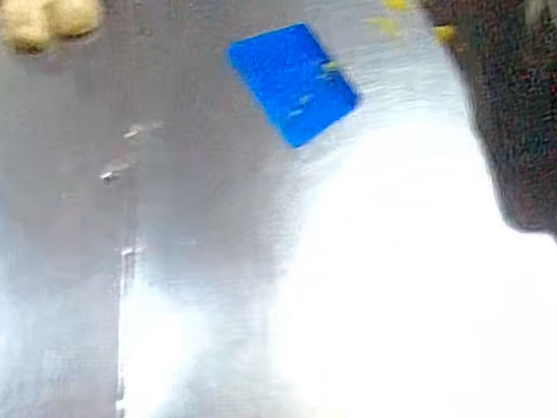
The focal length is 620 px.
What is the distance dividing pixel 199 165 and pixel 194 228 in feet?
0.203

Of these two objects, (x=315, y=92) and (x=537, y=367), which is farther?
(x=315, y=92)

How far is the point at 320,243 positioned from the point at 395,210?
0.080 meters

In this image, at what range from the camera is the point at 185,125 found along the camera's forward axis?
59.2cm

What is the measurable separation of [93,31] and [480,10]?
15.23 inches

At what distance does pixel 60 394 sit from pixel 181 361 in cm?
9.6

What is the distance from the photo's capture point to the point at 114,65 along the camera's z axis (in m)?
0.607

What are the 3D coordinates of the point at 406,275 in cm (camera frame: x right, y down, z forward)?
(11.9, 6.2, 56.8)

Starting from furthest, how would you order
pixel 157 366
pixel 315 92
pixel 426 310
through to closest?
pixel 315 92
pixel 426 310
pixel 157 366

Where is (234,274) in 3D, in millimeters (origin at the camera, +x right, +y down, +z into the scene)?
(-40, 60, 556)

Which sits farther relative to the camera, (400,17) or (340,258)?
(400,17)

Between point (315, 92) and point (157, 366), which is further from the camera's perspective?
point (315, 92)

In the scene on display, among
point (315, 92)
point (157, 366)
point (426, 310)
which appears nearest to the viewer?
point (157, 366)

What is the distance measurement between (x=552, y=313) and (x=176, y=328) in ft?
1.106

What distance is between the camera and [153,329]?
0.519 m

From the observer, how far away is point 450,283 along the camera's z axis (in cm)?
56.4

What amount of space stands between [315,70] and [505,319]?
0.298 metres

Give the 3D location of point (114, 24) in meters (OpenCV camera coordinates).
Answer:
(-0.163, -0.182, 0.623)

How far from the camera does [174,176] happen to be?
22.53 inches

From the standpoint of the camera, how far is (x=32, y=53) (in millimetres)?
605

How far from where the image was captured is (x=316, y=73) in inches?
24.17

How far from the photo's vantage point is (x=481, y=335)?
0.554 meters

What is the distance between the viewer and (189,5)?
0.624 meters
